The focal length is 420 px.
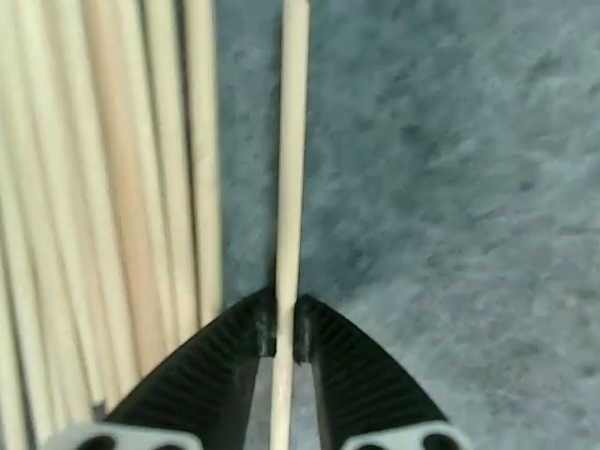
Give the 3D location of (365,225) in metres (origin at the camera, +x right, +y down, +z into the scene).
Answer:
(0.014, 0.000, 0.110)

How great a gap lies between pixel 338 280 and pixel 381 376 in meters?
0.031

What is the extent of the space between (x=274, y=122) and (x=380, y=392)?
0.065m

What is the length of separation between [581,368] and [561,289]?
1.16 inches

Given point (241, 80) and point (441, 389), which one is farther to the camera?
point (441, 389)

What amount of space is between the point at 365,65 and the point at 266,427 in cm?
10.8

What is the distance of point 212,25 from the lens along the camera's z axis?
9.0 cm

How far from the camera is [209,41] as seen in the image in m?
0.091

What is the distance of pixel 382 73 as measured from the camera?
0.098m

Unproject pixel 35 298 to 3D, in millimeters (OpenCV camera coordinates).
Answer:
(-72, 19, 111)

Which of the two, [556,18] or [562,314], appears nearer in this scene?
[556,18]

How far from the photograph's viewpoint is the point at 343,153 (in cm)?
10.4

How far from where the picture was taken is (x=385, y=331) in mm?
121

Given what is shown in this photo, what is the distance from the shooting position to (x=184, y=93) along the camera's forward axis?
97 mm

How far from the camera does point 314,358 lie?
104mm

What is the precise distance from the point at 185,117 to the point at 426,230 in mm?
66

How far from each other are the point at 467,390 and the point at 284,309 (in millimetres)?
63

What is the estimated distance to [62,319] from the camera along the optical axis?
0.366ft

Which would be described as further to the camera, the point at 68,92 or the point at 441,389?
the point at 441,389

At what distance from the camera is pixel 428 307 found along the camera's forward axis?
0.119m

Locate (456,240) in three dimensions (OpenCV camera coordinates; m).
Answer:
(0.038, 0.004, 0.112)
